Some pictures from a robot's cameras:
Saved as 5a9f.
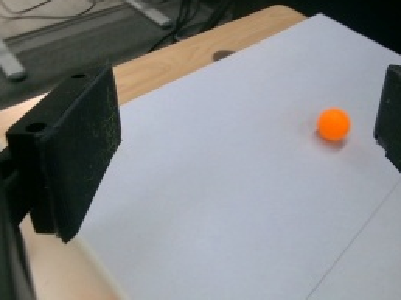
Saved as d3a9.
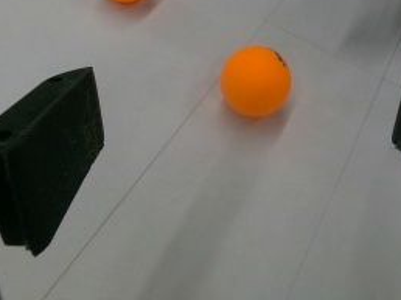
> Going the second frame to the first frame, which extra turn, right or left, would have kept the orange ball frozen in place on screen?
Right
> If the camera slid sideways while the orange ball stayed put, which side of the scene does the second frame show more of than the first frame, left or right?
Right
